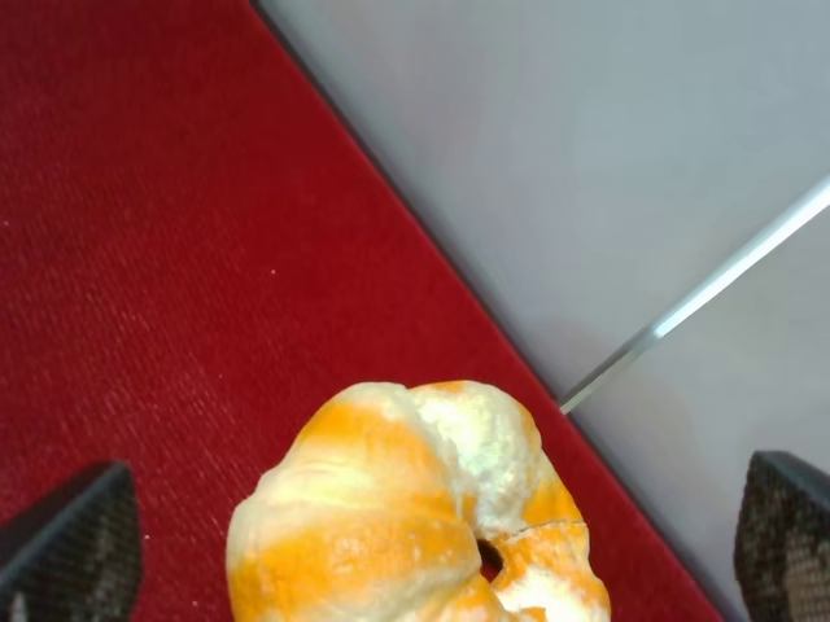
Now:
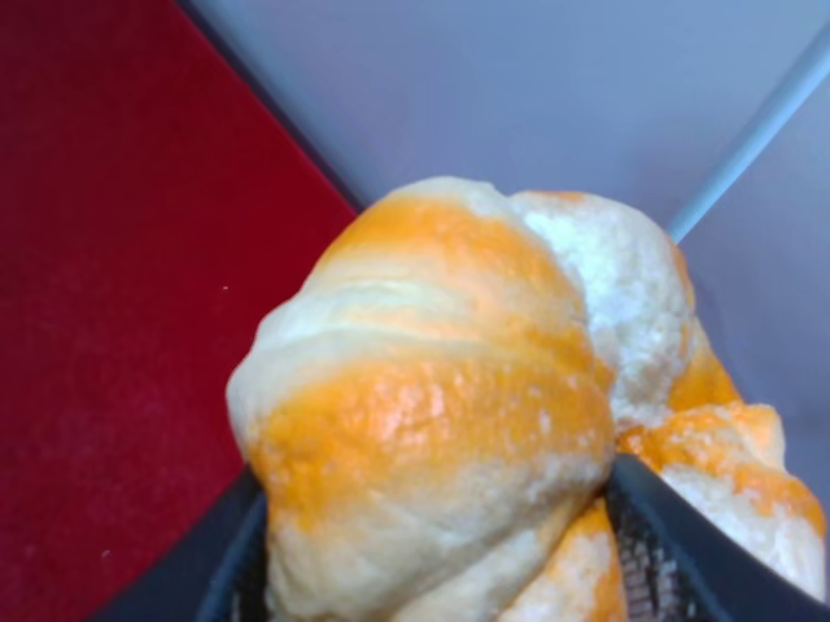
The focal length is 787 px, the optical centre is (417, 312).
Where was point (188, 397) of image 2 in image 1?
[231, 379]
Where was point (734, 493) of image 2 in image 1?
moved
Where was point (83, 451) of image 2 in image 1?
[124, 429]
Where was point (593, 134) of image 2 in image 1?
[672, 140]
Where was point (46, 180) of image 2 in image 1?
[89, 146]
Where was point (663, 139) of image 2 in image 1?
[750, 151]
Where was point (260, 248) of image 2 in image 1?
[304, 230]
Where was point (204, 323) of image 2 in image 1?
[247, 304]
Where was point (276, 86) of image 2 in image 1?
[322, 64]
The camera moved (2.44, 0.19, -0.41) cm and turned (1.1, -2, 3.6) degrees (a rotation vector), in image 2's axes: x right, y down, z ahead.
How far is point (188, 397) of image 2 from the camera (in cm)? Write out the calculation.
In image 1: (231, 379)
Lens distortion: small
Corrected for the turn = (231, 379) rotated by (-1.1, 2, -3.6) degrees = (264, 404)
Shift in x = 264 − 188 = 76 px
Pixels from centre = 264 − 417 = -153 px
Depth = (focal length × move right − pixels from centre × move ahead) ÷ shift = (787 × 2.44 − (-153) × (-0.41)) ÷ 76 = (1920.28 − 62.73) ÷ 76 = 1857.55 ÷ 76 = 24.4 cm
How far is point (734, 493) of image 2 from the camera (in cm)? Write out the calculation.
In image 1: it moved, so can't triangulate
Depth ≈ 10.7 cm
